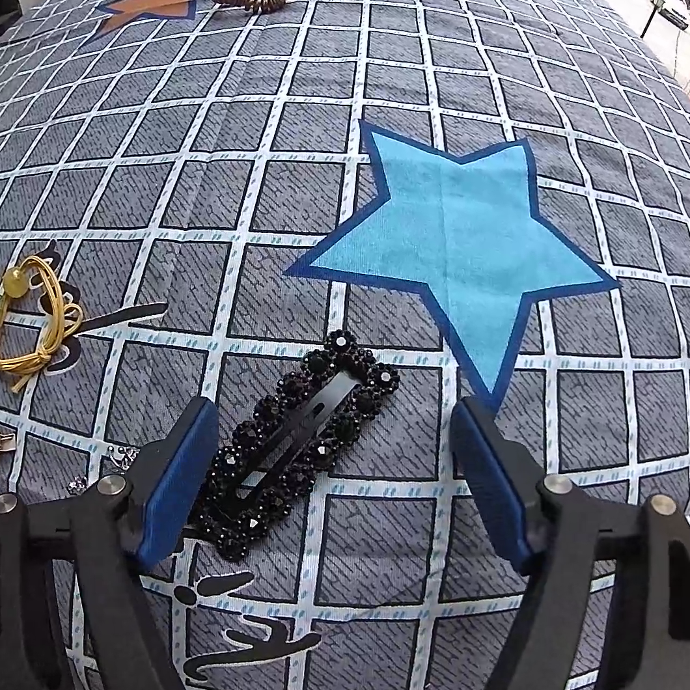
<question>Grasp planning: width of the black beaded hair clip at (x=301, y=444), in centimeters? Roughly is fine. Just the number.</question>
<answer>3</answer>
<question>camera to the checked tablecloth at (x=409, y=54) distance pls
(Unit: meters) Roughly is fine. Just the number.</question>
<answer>0.21</answer>
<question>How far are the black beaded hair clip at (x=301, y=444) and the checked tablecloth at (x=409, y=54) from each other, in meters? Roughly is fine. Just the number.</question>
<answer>0.22</answer>
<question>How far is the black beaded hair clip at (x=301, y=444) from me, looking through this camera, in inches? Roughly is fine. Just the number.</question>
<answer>5</answer>
